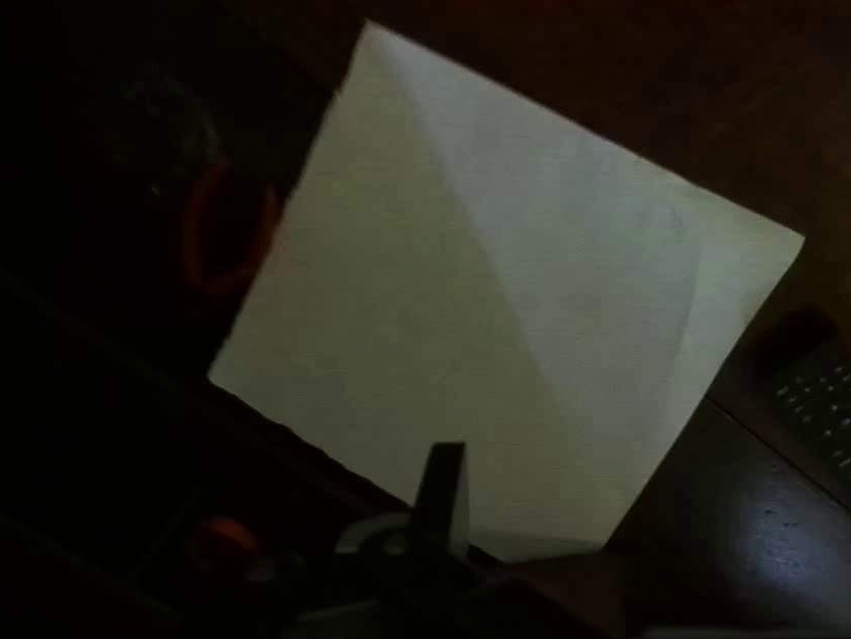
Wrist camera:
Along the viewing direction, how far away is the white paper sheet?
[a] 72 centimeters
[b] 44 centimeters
b
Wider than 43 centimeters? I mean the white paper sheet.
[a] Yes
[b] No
b
